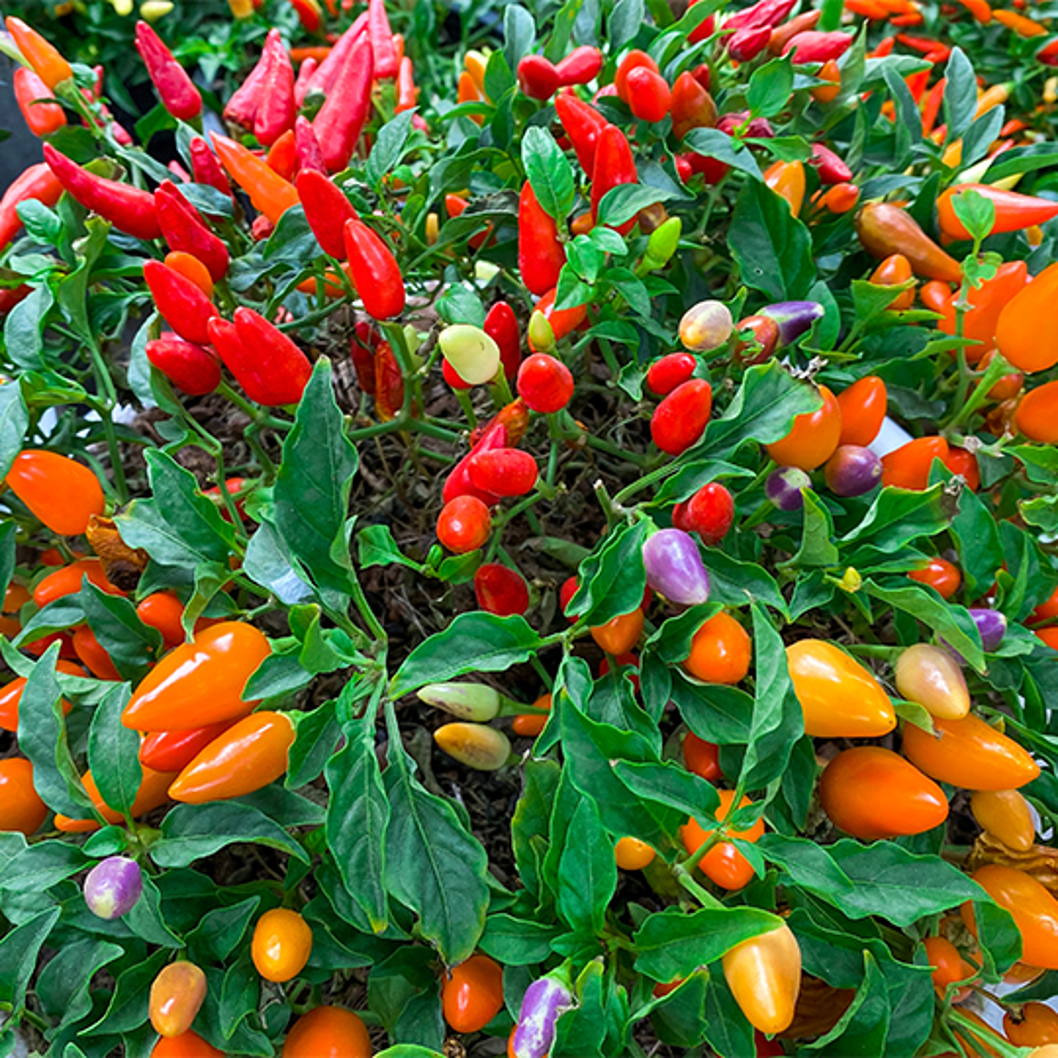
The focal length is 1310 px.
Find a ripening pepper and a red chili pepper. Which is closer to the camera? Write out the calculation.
Ripening pepper: pixel (198, 680), depth: about 32.4 cm
Red chili pepper: pixel (345, 108), depth: about 41.3 cm
Depths: 32.4 < 41.3
Closer to the camera: ripening pepper
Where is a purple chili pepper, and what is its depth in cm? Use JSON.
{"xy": [676, 567], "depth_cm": 31.3}
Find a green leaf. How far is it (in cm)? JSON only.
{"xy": [318, 488], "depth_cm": 31.3}
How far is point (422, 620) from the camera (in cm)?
39.0
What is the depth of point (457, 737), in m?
0.346
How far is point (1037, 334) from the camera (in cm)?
36.6
